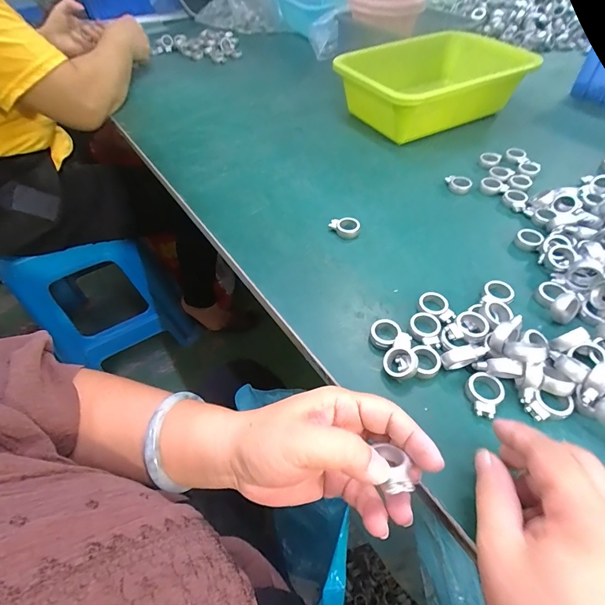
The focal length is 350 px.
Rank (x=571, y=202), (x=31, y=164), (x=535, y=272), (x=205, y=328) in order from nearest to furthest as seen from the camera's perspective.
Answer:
(x=535, y=272) → (x=571, y=202) → (x=31, y=164) → (x=205, y=328)

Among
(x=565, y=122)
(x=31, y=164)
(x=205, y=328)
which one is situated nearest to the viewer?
(x=565, y=122)

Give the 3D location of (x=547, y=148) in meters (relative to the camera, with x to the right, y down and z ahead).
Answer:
(0.352, -0.221, 0.501)

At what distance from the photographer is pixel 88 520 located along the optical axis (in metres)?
0.17

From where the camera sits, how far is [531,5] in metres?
0.75

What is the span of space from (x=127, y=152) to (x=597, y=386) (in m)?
0.97

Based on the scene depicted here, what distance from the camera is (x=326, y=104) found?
2.090ft

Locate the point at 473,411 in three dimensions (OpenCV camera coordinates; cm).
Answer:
(12.7, 8.1, 25.9)

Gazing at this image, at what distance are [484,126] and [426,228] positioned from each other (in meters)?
0.29

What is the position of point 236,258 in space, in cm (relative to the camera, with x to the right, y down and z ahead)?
(-7.1, -4.7, 37.4)

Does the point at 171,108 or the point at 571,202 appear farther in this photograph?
the point at 171,108

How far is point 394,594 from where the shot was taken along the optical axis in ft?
2.24

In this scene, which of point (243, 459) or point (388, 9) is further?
point (388, 9)

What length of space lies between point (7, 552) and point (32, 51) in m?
0.59

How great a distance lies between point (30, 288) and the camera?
80.6 cm

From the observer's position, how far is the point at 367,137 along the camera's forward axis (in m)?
0.55

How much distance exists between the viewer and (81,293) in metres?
1.23

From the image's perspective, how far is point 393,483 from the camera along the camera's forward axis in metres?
0.19

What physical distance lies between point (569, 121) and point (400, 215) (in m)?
0.39

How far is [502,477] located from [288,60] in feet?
3.06

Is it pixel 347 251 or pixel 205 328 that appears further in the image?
pixel 205 328

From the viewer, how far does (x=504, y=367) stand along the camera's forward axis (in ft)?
0.86

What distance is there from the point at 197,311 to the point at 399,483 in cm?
101.8
